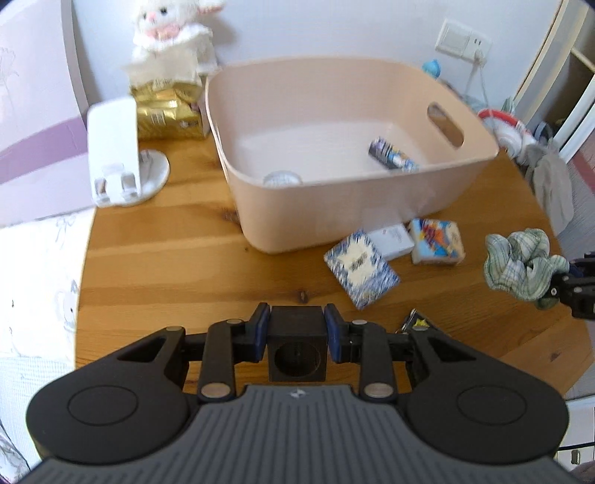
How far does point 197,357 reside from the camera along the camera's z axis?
0.084 metres

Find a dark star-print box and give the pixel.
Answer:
(419, 324)

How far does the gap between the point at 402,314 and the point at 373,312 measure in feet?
0.109

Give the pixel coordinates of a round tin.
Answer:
(282, 178)

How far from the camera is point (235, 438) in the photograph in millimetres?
38

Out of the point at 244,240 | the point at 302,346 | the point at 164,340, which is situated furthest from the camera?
the point at 244,240

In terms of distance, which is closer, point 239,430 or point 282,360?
point 239,430

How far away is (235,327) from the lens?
9.3 cm

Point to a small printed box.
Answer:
[391,159]

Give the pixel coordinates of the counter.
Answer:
(156, 260)

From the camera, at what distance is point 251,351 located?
0.286ft

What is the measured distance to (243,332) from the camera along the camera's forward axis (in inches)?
3.75

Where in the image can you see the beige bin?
(372, 219)

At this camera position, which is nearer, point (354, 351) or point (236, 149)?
point (354, 351)

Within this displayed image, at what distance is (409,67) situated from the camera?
0.225 meters

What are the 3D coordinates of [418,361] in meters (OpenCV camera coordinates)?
(0.046, 0.042, 0.068)

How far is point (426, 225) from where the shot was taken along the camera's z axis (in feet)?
0.785

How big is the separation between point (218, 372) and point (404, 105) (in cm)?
38.6

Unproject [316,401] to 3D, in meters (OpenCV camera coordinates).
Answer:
(0.006, 0.041, 0.051)

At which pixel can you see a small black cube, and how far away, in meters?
[296, 340], 0.107 meters

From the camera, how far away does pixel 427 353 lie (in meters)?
0.067

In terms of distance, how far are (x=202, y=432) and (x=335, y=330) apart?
73 mm

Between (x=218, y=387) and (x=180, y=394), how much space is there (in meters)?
0.012
